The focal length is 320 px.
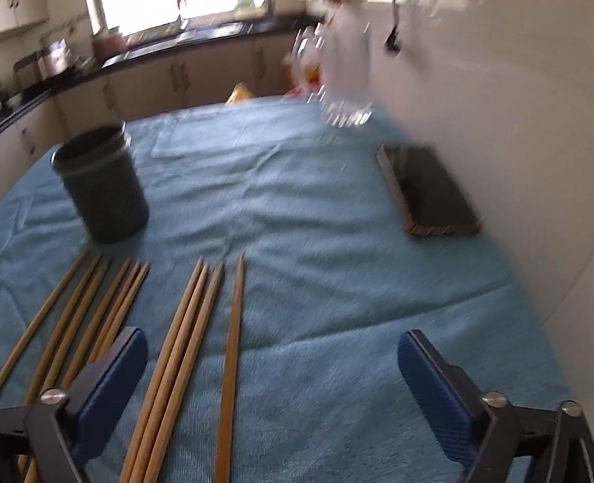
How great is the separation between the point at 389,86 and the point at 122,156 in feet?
2.222

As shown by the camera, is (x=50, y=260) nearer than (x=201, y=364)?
No

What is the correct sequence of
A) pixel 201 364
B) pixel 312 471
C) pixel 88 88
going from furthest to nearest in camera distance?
pixel 88 88
pixel 201 364
pixel 312 471

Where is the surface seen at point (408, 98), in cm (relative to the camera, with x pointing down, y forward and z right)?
(-31.3, 61.9, 25.2)

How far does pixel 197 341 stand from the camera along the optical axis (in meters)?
0.200

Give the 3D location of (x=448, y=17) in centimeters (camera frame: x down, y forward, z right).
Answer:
(-36.4, 37.9, 25.9)

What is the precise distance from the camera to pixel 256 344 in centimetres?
20.2

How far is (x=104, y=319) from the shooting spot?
216 mm

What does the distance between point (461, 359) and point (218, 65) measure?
1.491 m

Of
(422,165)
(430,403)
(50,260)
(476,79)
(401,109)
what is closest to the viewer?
(430,403)

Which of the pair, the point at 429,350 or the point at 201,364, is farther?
the point at 201,364

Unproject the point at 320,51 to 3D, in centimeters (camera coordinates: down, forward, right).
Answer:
(-28.5, 41.3, 4.1)

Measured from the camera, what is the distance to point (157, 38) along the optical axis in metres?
1.527

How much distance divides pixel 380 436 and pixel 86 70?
2005 mm

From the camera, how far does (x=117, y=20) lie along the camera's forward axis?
1462 mm

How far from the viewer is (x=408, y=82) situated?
1.954ft

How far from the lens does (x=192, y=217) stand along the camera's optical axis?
0.307m

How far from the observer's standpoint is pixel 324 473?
0.445ft

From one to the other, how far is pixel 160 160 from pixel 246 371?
0.338 metres

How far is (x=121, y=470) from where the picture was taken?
128 millimetres

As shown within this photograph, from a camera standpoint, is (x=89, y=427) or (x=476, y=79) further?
(x=476, y=79)

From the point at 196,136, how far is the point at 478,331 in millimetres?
455

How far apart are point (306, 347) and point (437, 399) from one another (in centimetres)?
12.5
